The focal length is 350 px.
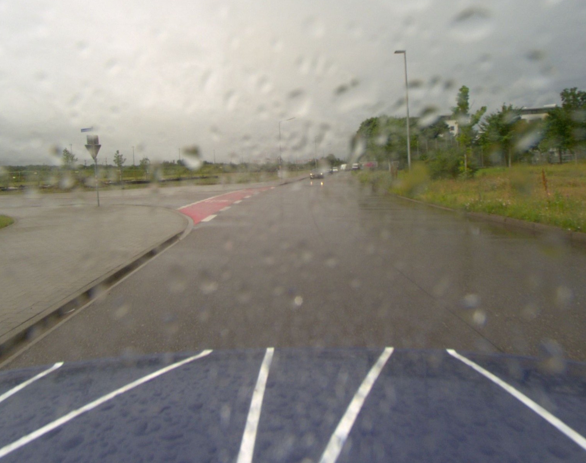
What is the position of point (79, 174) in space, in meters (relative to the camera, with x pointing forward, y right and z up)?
(36.85, -23.65, 6.18)

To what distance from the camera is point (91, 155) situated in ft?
52.2

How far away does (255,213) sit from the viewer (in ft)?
43.8

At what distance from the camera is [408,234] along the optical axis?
917 centimetres

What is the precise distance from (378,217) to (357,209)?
233cm

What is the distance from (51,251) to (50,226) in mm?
4267

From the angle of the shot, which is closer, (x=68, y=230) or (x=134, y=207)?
(x=68, y=230)

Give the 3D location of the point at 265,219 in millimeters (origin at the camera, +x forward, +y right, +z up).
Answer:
(11911, -969, 447)

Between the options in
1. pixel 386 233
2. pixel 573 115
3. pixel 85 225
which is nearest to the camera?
pixel 386 233

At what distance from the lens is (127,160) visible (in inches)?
2358

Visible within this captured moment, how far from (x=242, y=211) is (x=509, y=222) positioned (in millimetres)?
8846

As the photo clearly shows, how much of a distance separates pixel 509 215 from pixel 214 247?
783 centimetres

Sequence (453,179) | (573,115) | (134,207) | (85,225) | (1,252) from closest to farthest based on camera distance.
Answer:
1. (1,252)
2. (85,225)
3. (134,207)
4. (453,179)
5. (573,115)

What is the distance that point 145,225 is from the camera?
1070cm

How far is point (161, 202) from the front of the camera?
18.7m

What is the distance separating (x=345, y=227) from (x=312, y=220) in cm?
171

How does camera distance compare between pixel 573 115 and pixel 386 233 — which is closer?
pixel 386 233

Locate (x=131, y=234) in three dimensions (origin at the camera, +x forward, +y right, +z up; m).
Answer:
(9.32, -4.35, -0.06)

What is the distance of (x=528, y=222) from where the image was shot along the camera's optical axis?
358 inches

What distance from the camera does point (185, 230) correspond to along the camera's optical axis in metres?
10.0

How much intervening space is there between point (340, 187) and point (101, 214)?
19.0 metres

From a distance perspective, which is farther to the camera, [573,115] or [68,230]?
[573,115]

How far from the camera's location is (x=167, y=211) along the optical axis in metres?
14.4
